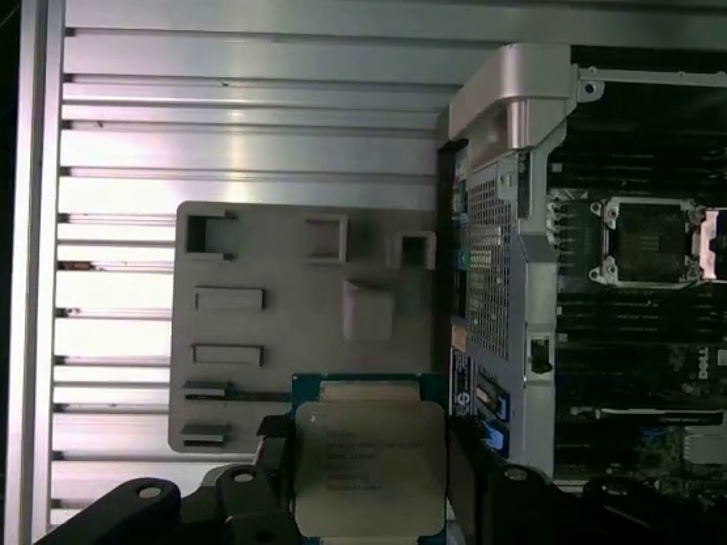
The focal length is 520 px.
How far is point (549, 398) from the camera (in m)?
0.27
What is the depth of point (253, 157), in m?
0.44
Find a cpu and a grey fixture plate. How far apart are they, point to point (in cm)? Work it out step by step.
Cpu: at (371, 467), depth ~ 14.1 cm
Grey fixture plate: at (262, 256), depth ~ 43.2 cm
Gap in the image plane ~ 8.6 cm
Depth gap = 43.2 - 14.1 = 29.1 cm
Distance = sqrt(gap in the image plane**2 + depth gap**2) = sqrt(8.6**2 + 29.1**2) = 30.3 cm
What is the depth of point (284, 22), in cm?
44.4
